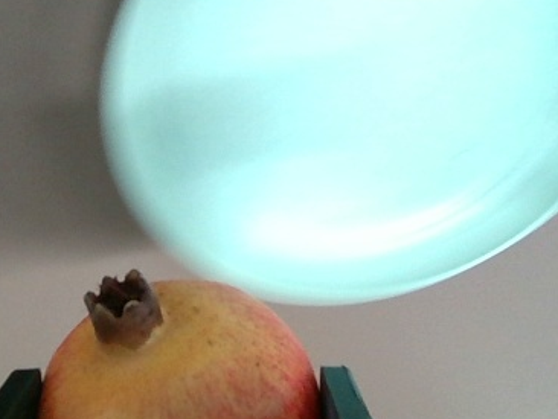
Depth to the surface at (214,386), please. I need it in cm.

Somewhere near 12.9cm.

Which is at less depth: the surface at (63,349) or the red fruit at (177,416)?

The red fruit at (177,416) is nearer the lens.

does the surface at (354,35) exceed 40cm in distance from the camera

No.

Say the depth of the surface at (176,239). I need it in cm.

The depth is 27.5cm.

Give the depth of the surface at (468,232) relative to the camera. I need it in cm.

Maybe 30.8cm.

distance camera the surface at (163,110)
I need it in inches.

9.5in or so.

